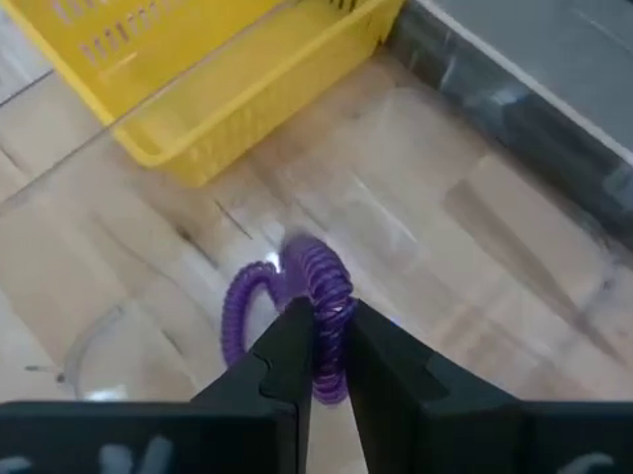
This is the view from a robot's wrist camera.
Quick one: depth of the purple spring keychain at (260, 310)? Reply in plain English. Somewhere near 18.5 cm.
What distance separates the surface at (598, 146) from the camera? Reply in plain English. 20.2 cm from the camera.
From this vantage point, how far off is the surface at (482, 332)? Reply in plain English. 18.8 cm from the camera.
How far is the surface at (99, 183) to the purple spring keychain at (260, 310)? Reply in plain English. 10.0 cm
